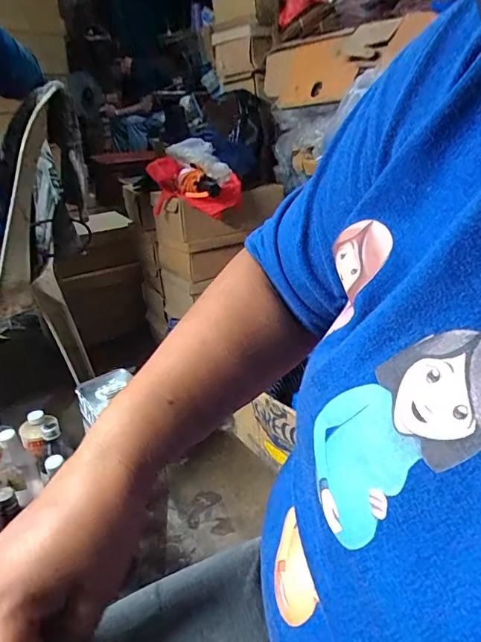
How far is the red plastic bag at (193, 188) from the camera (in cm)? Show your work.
Endpoints: (149, 175), (240, 180)
Physical size ≈ 22.4 cm
Size in pixels = sqrt((240 - 149)^2 + (180 - 175)^2) = 91 px
Focal length ≈ 450 px
Distance = focal length * physical size / size in pixels = 450 * 22.4 / 91 = 110.8 cm
